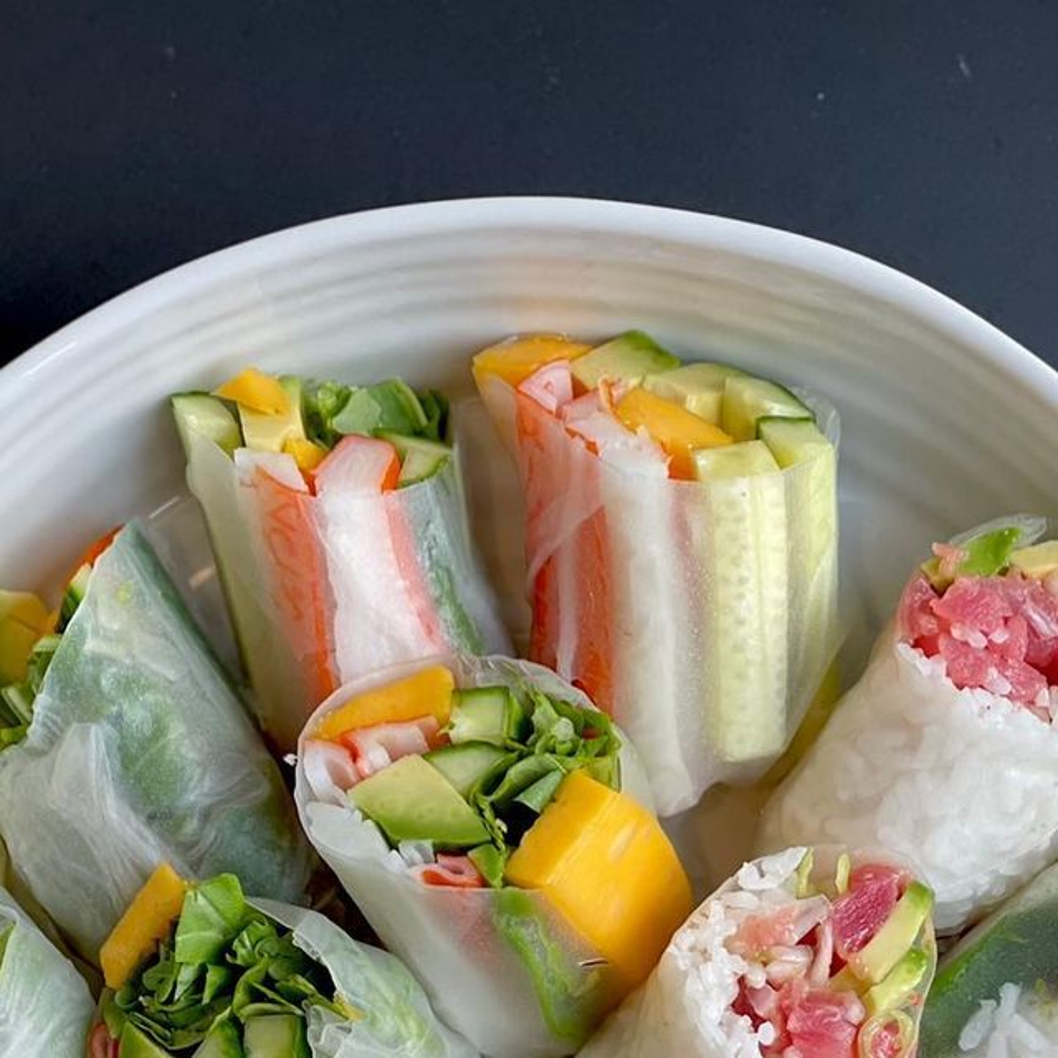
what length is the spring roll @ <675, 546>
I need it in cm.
6.7 centimetres
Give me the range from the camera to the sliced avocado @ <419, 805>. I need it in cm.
33.5 centimetres
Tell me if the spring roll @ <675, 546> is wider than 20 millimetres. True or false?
true
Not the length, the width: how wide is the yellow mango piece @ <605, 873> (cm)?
1.8 centimetres
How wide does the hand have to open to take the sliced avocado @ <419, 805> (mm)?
11 millimetres
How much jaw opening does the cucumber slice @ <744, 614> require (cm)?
1.2 centimetres
